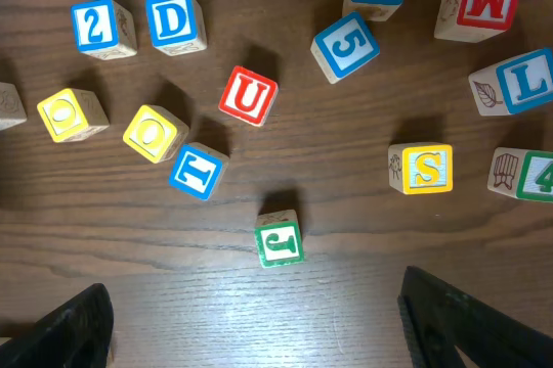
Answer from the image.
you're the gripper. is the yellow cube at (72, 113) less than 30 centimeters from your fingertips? Yes
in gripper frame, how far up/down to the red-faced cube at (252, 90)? Up 3.7 centimeters
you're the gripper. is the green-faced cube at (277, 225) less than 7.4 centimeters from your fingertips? No
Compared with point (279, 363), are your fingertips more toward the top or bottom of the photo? Top
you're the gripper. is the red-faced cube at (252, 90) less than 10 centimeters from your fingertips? No
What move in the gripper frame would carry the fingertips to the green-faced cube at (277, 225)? Right 2.0 centimeters, down 4.9 centimeters, forward 12.1 centimeters
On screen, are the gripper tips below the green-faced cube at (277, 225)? Yes
